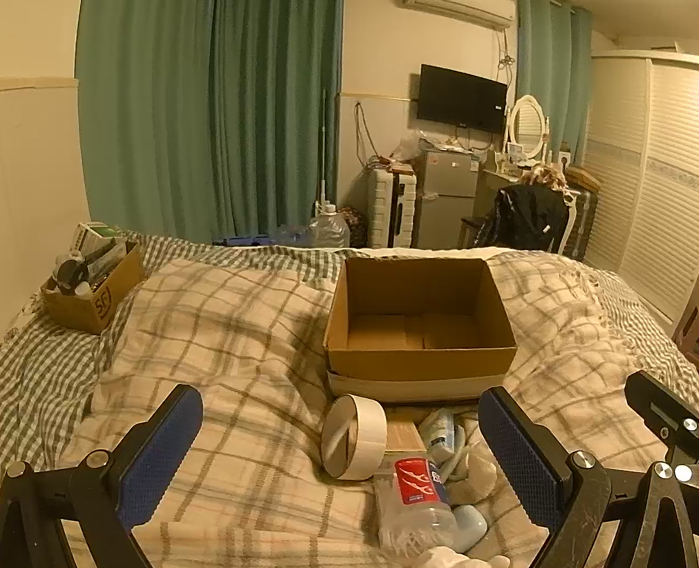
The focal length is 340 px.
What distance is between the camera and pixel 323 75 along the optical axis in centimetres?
209.3

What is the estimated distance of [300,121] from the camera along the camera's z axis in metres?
2.227

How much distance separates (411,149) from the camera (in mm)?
2142

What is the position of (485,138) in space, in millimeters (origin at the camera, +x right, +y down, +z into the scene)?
(1079, -1155, 2325)

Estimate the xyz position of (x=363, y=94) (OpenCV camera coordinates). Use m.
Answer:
(0.108, -1.364, 2.145)

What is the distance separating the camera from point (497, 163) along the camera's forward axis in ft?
7.323

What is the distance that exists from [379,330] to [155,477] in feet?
1.522

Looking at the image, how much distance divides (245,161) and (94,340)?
2091 mm

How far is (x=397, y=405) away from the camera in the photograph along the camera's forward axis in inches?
15.60

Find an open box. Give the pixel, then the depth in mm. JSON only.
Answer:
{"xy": [421, 323], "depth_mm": 523}

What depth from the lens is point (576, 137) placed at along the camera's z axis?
2310mm

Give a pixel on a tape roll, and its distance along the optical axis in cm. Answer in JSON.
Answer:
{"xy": [354, 444], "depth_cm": 26.3}

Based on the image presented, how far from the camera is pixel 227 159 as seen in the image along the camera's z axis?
2221 mm

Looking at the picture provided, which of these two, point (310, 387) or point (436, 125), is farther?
point (436, 125)

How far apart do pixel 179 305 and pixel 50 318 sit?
385 mm

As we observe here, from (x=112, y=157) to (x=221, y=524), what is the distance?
1244 millimetres

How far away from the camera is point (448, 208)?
7.160 ft

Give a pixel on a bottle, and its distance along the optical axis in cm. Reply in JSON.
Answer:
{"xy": [415, 500], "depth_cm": 21.6}

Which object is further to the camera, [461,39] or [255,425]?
[461,39]

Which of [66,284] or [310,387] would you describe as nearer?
[310,387]
